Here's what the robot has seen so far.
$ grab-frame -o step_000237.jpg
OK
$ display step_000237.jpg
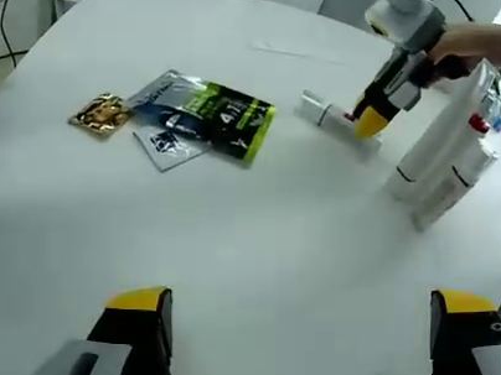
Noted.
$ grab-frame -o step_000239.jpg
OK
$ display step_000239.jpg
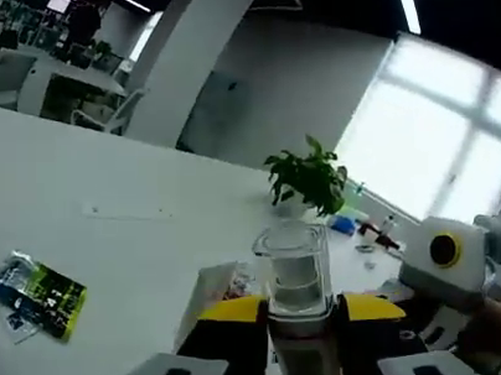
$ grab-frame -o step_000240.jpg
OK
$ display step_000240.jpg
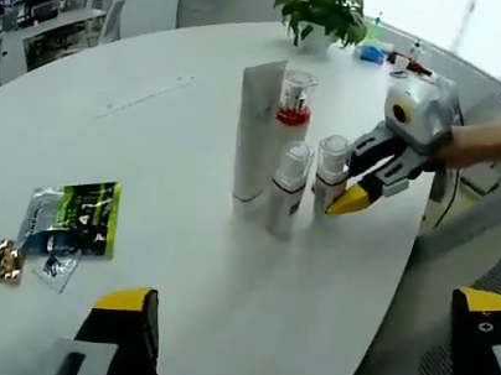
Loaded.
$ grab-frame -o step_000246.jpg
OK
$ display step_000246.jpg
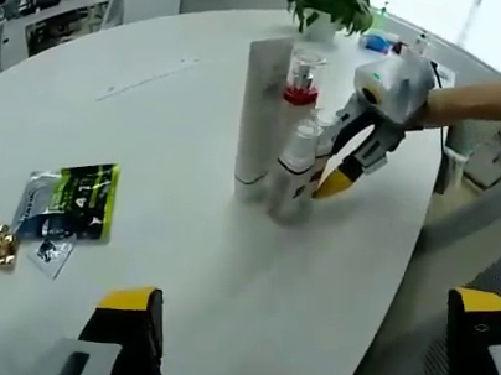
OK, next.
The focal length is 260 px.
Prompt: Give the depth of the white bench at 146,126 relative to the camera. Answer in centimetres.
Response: 39.7 centimeters

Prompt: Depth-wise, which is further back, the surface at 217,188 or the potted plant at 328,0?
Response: the potted plant at 328,0

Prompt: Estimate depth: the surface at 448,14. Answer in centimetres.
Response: 138.9 centimeters

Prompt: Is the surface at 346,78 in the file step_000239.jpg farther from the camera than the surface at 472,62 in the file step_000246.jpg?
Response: yep

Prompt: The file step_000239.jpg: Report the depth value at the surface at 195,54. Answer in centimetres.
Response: 283.4 centimeters

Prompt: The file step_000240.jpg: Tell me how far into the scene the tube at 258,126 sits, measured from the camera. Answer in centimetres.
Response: 24.0 centimeters

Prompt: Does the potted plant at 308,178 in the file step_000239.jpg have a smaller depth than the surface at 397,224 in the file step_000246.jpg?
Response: nope

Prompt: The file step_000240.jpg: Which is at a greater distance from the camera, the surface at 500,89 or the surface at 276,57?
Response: the surface at 500,89

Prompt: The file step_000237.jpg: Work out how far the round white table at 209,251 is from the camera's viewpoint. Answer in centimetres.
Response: 18.9 centimeters

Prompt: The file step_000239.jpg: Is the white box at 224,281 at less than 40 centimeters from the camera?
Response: yep

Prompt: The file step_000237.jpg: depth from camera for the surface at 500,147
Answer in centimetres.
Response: 65.3 centimeters

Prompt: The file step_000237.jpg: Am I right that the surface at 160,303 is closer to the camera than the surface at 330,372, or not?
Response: yep

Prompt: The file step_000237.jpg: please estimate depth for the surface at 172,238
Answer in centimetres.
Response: 18.8 centimeters

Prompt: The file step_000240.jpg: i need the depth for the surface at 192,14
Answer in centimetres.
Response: 302.4 centimeters

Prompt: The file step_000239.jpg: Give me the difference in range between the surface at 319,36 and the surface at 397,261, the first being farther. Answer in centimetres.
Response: 159.0 centimeters

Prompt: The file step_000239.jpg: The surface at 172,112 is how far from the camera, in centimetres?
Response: 307.8 centimeters

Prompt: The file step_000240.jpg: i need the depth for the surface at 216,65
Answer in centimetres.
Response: 71.4 centimeters

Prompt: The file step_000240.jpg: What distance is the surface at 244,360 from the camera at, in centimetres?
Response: 20.7 centimeters

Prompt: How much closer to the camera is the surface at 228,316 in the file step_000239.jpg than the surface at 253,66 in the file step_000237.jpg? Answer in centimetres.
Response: 31.1 centimeters

